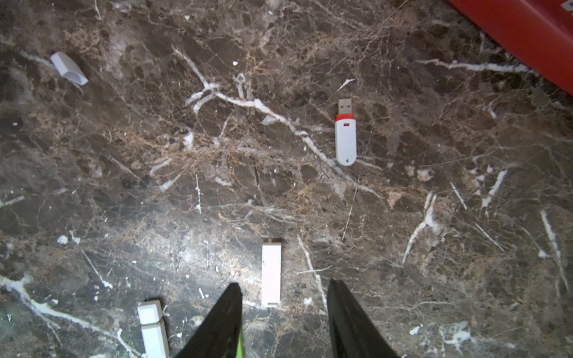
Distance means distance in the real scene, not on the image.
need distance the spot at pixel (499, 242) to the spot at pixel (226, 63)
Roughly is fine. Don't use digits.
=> thirty-one centimetres
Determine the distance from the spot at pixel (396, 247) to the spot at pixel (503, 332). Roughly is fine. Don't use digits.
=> fourteen centimetres
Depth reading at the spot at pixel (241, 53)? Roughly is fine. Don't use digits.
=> eighteen centimetres
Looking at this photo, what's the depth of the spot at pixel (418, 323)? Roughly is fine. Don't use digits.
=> twenty centimetres
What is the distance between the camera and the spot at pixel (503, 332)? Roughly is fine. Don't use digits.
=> twenty-one centimetres
